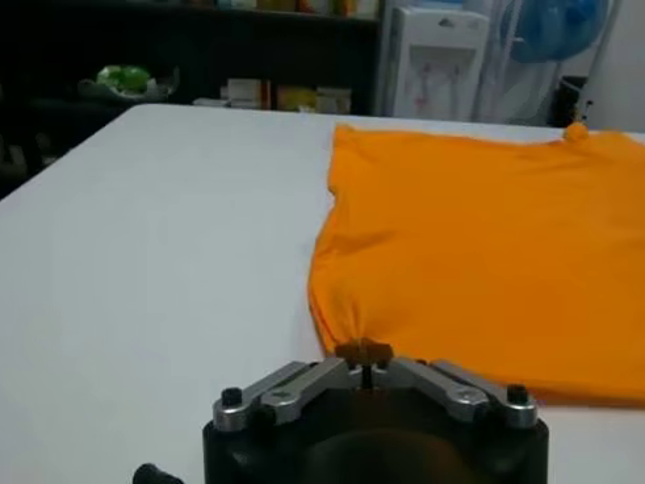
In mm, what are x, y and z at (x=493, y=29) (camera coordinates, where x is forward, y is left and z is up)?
(1669, -673, 835)

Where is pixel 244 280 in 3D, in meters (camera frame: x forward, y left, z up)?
(0.312, 0.055, -0.028)

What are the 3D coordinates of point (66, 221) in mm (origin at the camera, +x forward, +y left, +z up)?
(372, 217, 17)

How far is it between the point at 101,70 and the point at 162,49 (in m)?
0.27

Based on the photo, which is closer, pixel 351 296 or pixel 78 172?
pixel 351 296

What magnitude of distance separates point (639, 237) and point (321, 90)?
1.60 meters

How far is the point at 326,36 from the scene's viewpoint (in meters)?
1.78

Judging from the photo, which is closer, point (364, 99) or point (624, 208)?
point (624, 208)

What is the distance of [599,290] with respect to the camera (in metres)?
0.31

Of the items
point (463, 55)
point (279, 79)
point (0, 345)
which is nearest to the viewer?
point (0, 345)

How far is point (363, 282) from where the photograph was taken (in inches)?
12.15

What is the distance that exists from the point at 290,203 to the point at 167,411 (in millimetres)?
234

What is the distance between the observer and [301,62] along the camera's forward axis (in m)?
1.83

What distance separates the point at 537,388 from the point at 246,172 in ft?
1.14

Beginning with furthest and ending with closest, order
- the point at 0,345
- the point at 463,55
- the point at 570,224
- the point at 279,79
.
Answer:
the point at 279,79, the point at 463,55, the point at 570,224, the point at 0,345

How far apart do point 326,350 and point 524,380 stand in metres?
0.11

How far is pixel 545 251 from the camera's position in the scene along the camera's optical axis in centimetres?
35.5

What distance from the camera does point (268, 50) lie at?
5.950 feet

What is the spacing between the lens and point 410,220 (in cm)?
39.0

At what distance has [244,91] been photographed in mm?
1807

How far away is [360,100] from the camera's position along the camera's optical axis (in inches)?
74.40

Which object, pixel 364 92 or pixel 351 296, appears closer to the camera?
pixel 351 296

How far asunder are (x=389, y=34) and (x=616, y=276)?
5.011 feet
